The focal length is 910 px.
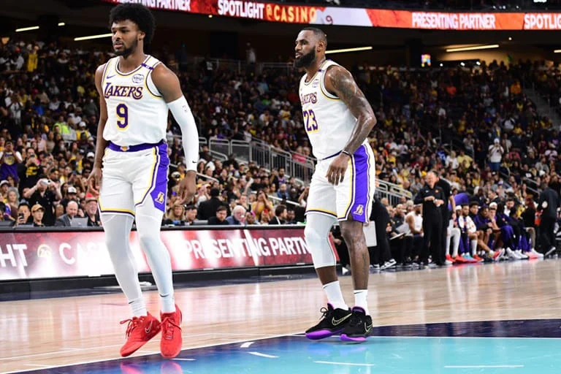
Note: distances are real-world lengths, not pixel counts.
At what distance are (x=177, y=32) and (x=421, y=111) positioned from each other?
9.86 m

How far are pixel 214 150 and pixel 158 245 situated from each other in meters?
17.8

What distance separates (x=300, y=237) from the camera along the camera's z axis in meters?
16.3

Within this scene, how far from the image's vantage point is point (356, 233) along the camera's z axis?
6.49 meters

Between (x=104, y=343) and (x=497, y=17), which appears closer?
(x=104, y=343)

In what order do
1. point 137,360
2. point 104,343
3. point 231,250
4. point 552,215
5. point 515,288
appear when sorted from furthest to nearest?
point 552,215 > point 231,250 > point 515,288 > point 104,343 > point 137,360

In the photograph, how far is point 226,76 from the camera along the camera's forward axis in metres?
28.4

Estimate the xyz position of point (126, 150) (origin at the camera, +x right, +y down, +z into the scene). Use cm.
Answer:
(-98, -23, 579)

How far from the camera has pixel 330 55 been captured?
1554 inches

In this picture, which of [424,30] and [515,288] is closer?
[515,288]

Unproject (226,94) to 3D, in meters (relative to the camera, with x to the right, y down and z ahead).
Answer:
(-1.60, -2.71, 26.75)

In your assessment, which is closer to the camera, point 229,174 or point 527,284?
point 527,284

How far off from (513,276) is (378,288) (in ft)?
9.39

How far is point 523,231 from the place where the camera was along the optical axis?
21.8 m

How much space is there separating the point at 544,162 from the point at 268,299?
22340 mm

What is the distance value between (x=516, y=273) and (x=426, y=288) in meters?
3.51

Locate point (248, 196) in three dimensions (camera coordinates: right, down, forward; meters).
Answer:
(-0.69, 0.20, 19.73)

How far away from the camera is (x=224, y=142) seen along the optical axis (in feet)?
78.9

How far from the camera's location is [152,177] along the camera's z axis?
5.73m

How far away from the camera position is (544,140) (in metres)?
32.4

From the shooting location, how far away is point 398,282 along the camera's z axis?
42.2 feet

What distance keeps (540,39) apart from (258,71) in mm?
13211

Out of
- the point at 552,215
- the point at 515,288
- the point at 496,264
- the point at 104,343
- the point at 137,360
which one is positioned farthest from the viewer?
the point at 552,215
